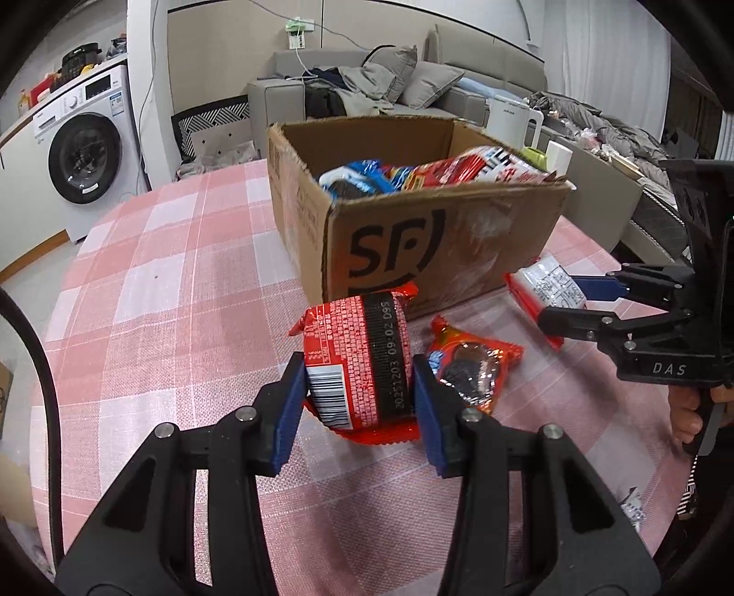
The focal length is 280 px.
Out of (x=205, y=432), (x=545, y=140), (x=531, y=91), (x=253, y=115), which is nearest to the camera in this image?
(x=205, y=432)

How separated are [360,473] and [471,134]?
35.0cm

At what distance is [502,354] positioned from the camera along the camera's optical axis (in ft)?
0.611

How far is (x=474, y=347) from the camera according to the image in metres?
0.190

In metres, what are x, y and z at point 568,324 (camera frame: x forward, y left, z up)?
(0.170, -0.158, -0.028)

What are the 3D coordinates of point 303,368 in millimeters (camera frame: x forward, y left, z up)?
(108, 22, -32)

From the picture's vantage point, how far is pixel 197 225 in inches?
13.46

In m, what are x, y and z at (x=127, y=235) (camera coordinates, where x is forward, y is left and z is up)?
(0.325, 0.360, 0.081)

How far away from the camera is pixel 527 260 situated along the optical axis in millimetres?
238

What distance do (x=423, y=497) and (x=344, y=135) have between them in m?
0.332

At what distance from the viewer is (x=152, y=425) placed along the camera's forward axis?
0.158 m

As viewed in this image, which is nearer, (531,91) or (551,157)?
(551,157)

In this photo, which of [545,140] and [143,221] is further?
[545,140]

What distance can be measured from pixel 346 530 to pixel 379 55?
2763 millimetres

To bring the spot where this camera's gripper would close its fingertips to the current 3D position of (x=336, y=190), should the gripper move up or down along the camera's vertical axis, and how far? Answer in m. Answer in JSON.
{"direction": "up", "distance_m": 0.100}

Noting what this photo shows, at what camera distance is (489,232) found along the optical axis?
7.05 inches

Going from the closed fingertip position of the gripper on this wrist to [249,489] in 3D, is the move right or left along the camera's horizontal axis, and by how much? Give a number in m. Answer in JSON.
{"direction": "left", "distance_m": 0.024}

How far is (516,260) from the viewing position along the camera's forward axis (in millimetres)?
227

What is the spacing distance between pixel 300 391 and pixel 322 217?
8.4cm

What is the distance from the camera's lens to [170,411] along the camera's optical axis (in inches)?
6.66

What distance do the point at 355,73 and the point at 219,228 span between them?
216.6cm

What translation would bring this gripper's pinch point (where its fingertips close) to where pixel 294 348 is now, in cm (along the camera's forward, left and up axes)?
(9.2, 5.2, -1.4)

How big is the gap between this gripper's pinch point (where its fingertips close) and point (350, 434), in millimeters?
35

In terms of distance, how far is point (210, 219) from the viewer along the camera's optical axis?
35.1cm

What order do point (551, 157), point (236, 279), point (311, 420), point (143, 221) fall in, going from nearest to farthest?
point (311, 420) → point (236, 279) → point (143, 221) → point (551, 157)

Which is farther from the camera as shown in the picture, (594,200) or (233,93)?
(233,93)

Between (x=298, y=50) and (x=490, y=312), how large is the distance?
2.691 meters
